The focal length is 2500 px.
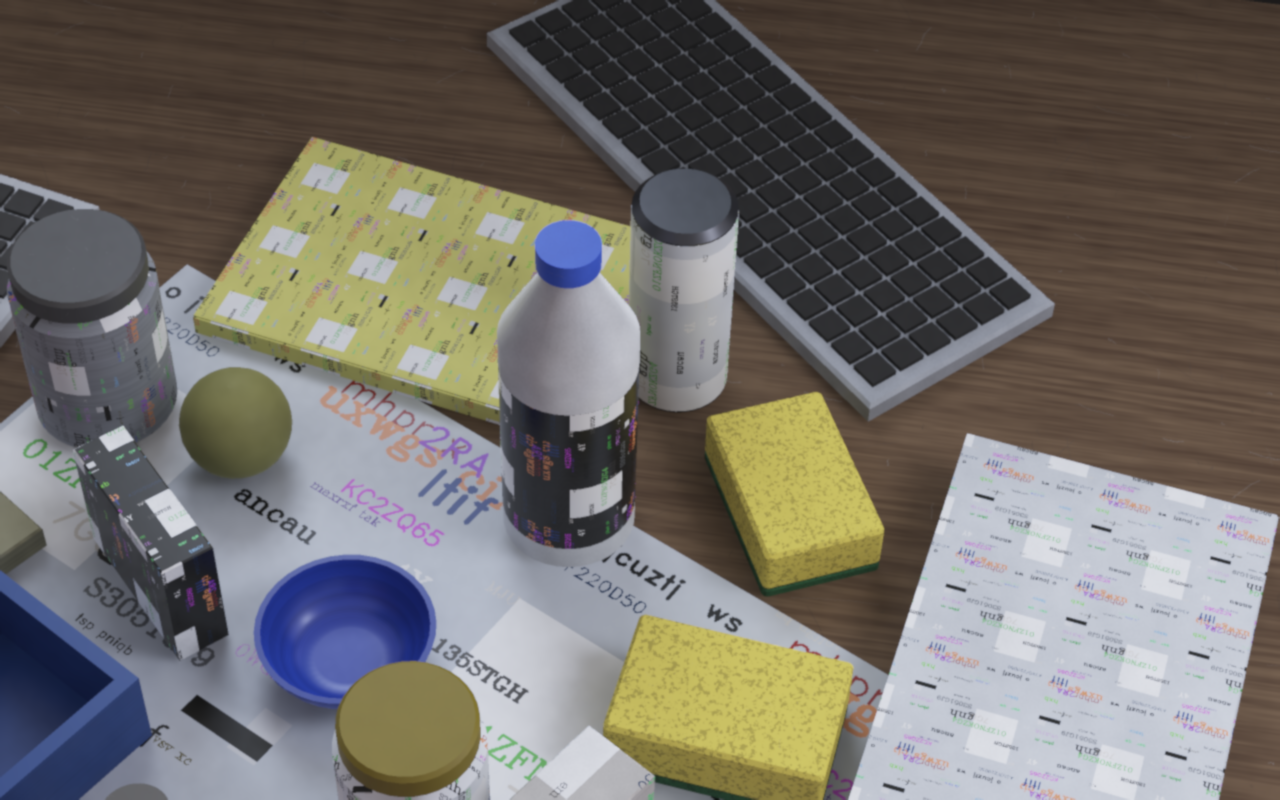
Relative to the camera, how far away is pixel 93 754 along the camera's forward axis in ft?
3.758

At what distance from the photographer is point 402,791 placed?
3.459 feet

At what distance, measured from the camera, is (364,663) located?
3.948ft

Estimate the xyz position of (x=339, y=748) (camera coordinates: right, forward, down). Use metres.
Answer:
(-0.128, 1.064, 0.148)

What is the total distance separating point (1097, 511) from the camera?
1.235 meters

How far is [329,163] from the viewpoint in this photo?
1412 mm

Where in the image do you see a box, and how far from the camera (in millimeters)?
[152,542], 1163 millimeters

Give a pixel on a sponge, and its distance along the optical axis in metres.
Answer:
(793, 494), 1.240 metres

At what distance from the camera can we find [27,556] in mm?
1242

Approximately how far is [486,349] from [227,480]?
0.502ft

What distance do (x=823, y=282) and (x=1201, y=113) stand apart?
0.280m

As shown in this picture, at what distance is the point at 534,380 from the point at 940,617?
0.227m

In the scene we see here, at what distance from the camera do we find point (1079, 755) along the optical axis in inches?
44.98

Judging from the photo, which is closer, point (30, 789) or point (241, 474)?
point (30, 789)

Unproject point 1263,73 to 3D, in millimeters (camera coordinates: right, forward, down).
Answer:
(373, 1498, -196)

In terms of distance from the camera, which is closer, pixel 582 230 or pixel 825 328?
pixel 582 230

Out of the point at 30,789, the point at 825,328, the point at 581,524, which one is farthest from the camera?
the point at 825,328

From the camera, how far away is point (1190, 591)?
3.950ft

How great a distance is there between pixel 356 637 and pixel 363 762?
165 mm
